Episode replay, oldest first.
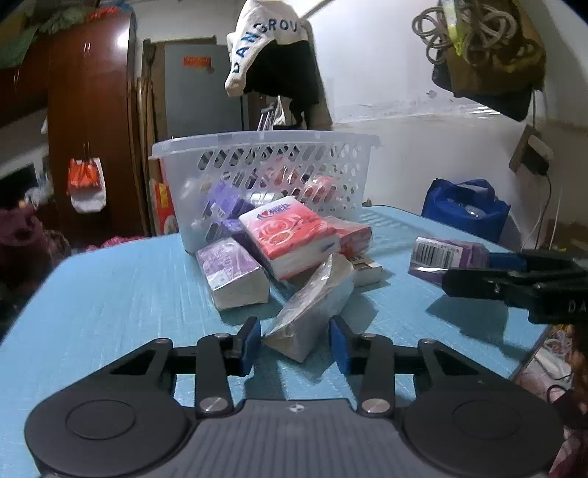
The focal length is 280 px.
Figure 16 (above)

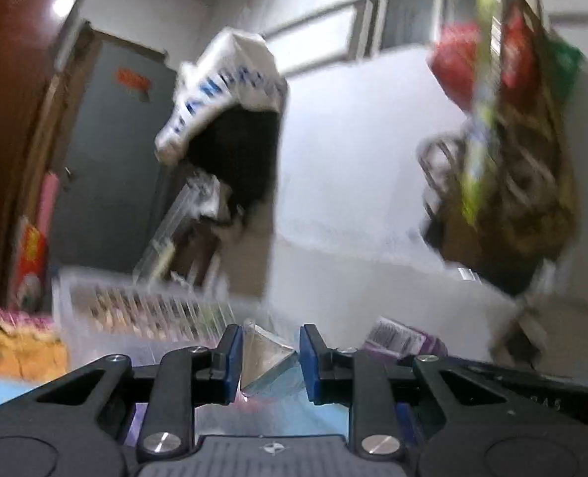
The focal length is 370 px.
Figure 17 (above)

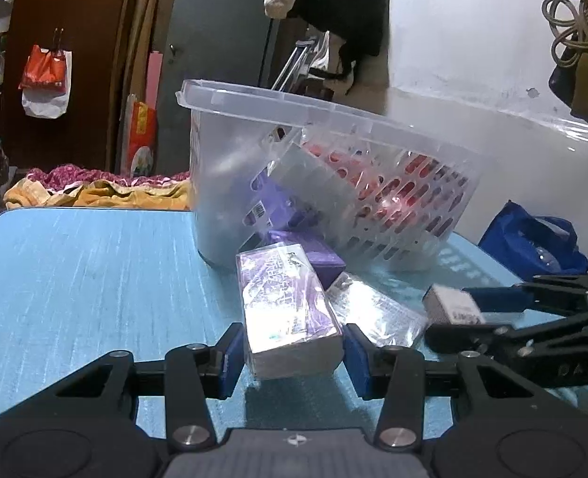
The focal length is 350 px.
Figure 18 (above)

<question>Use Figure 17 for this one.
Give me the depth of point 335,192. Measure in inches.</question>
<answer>47.2 in</answer>
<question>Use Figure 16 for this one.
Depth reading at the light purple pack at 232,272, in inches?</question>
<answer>7.5 in</answer>
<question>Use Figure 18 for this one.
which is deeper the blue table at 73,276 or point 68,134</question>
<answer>Point 68,134</answer>
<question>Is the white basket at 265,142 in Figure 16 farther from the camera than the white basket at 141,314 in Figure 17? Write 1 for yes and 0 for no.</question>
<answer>0</answer>
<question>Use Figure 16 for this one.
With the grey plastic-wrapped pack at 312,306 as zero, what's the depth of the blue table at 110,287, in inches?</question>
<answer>3.4 in</answer>
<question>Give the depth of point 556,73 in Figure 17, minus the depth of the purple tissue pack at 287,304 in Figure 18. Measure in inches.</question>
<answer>18.3 in</answer>
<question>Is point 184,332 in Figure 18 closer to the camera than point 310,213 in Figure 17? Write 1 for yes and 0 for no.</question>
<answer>1</answer>
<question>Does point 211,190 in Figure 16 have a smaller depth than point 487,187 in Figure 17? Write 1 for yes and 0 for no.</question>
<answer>1</answer>
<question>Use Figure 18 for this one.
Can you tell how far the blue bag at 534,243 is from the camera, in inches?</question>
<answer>26.1 in</answer>
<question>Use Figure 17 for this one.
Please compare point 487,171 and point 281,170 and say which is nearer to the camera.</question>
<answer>Point 487,171</answer>
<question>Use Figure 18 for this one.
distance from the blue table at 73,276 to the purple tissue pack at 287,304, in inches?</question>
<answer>6.3 in</answer>
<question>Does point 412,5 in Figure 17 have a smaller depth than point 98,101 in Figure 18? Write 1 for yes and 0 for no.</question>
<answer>1</answer>
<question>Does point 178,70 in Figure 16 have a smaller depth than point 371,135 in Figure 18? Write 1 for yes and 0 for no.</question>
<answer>0</answer>
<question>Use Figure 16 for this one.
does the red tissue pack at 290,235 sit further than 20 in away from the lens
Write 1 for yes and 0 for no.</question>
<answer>0</answer>
